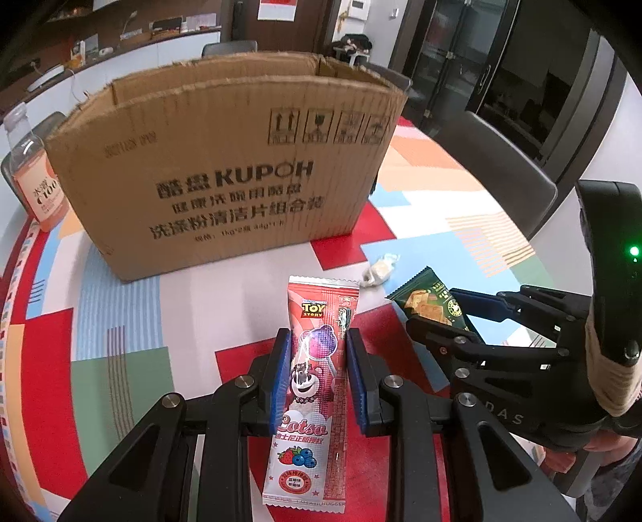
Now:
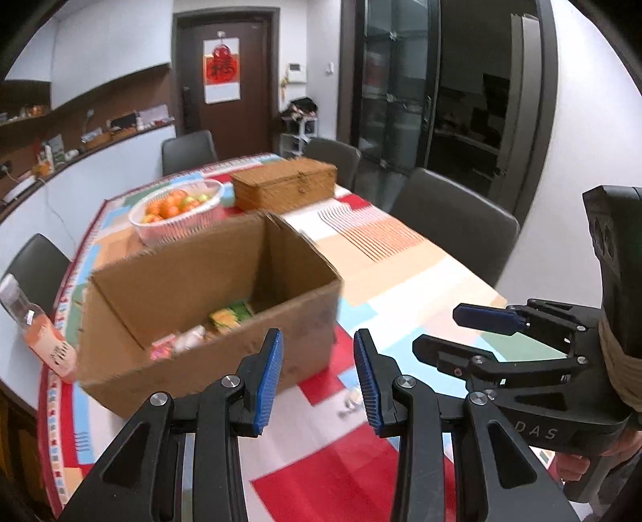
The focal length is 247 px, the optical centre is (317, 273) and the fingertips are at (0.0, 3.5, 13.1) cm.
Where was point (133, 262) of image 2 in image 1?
[161, 71]
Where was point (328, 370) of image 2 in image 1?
[349, 236]
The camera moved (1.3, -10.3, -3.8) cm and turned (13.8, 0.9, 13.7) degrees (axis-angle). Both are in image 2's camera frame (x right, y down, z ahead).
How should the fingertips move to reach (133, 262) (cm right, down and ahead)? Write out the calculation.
Match in image 1: (161, 71)
Lens distortion: too large to triangulate
Depth ≈ 21.1 cm
Right of the camera ≈ -19.8 cm
Down from the camera ≈ -1.2 cm
Offset = (right, down, depth) - fingertips = (-19.8, -1.2, 21.1) - (0.0, 3.5, 13.1) = (-19.8, -4.7, 8.0) cm
If I closed now, would that point be between the fingertips? no
